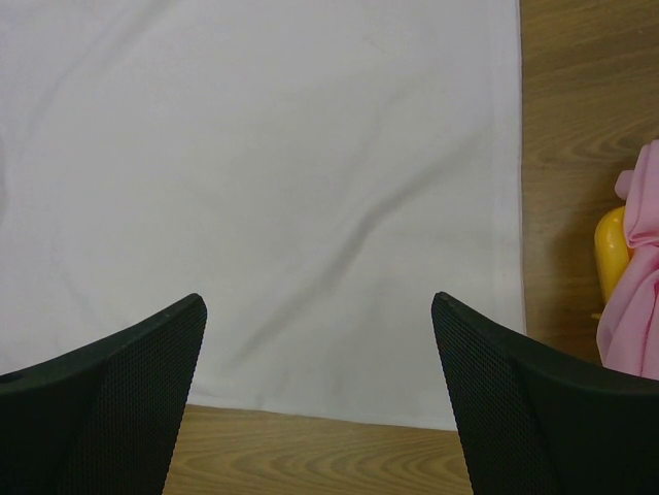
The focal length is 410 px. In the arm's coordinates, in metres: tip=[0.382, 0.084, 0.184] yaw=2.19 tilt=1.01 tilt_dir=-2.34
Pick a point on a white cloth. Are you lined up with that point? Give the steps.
White cloth: pixel (299, 162)
Going straight down, the gripper lands at: (386, 297)
Offset right in the image ~ -0.069 m
Offset up in the image ~ 0.112 m
Image right, in the arm's axes = (cos(yaw), sin(yaw)) = (cos(2.19), sin(2.19)) = (-0.580, 0.814)
Image up, in the arm's axes = (-sin(yaw), cos(yaw)) = (-0.814, -0.580)
Move = offset right * image right + offset up * image up = -0.069 * (-0.580, 0.814) + 0.112 * (-0.814, -0.580) = (-0.051, -0.121) m
New position = tip + move = (0.382, 0.084) + (-0.051, -0.121) = (0.331, -0.037) m
Distance to move = sqrt((-0.051)**2 + (-0.121)**2) = 0.131 m
Lined up (within 0.02 m)? 0.131 >= 0.02, so no
